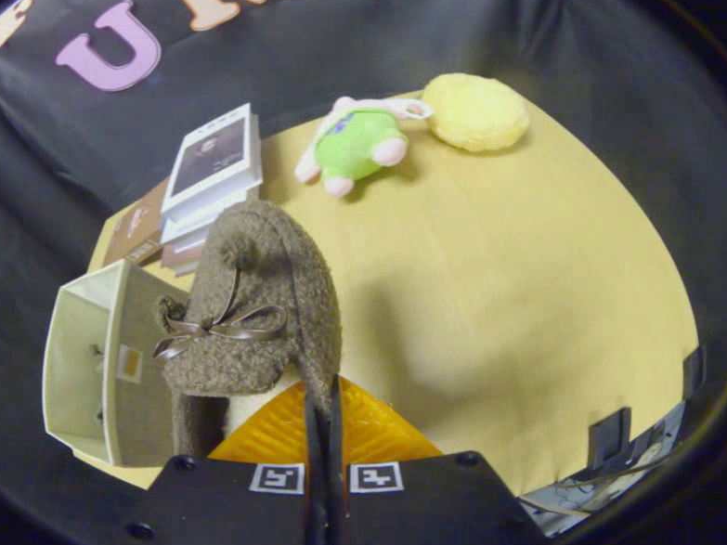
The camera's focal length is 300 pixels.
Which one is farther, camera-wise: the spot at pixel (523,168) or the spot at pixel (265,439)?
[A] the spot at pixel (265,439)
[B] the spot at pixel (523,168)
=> [B]
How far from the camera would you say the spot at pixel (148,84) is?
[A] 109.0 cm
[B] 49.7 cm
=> [B]
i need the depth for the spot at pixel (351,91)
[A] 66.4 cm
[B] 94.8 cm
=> [A]
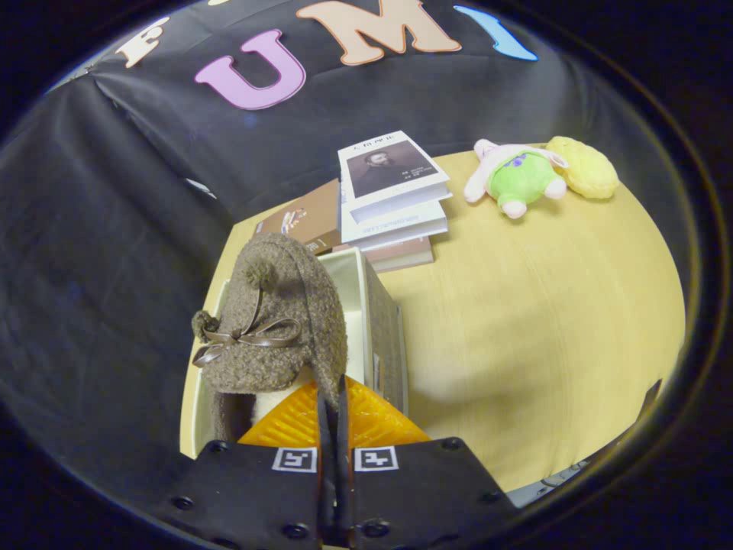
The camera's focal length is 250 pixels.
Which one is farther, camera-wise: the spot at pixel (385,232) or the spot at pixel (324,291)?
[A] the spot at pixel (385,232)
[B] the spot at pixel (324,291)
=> [A]
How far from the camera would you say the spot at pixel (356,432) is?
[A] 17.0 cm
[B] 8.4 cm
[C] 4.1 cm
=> [B]
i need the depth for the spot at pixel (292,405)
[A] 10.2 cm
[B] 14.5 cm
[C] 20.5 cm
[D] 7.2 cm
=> [A]
